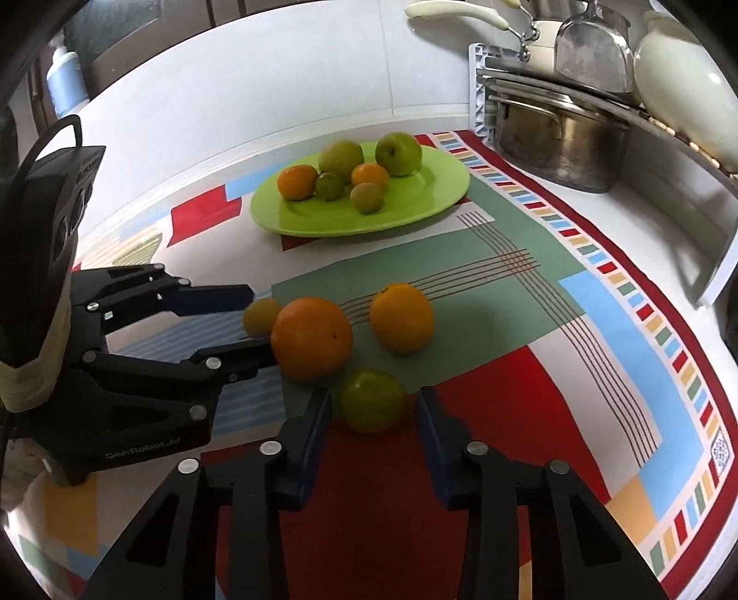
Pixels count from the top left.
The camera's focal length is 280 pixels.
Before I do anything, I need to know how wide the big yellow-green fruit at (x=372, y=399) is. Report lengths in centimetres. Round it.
3
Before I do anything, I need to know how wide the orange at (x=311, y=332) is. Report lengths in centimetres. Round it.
4
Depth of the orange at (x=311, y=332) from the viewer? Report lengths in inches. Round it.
5
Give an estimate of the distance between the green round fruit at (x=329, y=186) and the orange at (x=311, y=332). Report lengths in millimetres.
176
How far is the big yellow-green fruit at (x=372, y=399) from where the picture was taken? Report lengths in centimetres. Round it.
11
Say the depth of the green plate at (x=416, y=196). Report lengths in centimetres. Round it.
24
